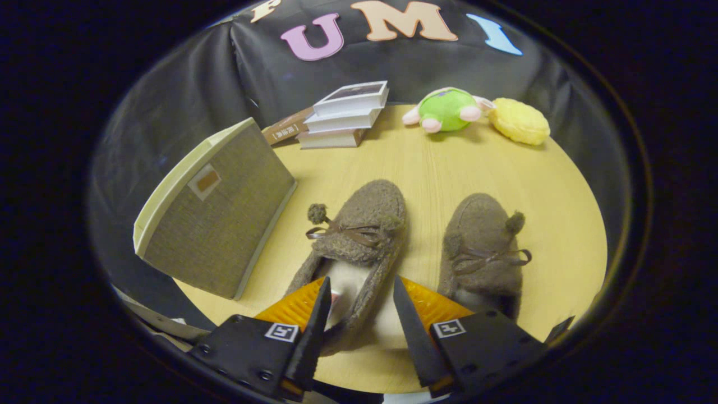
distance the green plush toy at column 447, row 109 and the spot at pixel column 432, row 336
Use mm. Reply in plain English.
The segment joining the green plush toy at column 447, row 109 and the spot at pixel column 432, row 336 has a length of 400 mm.
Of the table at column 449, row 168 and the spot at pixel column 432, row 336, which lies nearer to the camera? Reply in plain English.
The nearer to the camera, of the table at column 449, row 168 and the spot at pixel column 432, row 336, is the spot at pixel column 432, row 336.
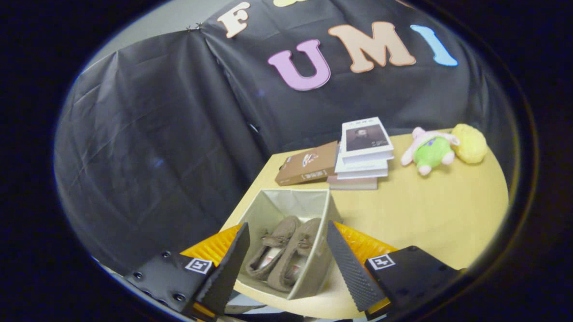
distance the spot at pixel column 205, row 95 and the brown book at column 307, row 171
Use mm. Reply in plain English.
The segment joining the spot at pixel column 205, row 95 and the brown book at column 307, row 171 has a length of 749 mm.
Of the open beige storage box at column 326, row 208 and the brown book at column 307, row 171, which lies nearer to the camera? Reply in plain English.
The nearer to the camera, of the open beige storage box at column 326, row 208 and the brown book at column 307, row 171, is the open beige storage box.
